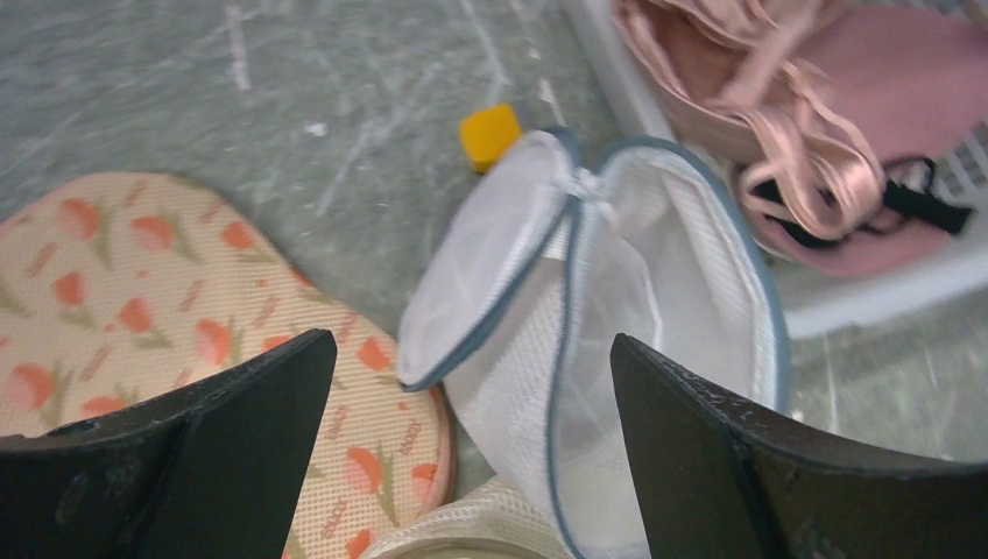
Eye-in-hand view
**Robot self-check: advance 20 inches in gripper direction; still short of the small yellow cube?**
No

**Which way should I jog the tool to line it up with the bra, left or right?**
Should be right.

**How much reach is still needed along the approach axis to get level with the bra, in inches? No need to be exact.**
Approx. 8 inches.

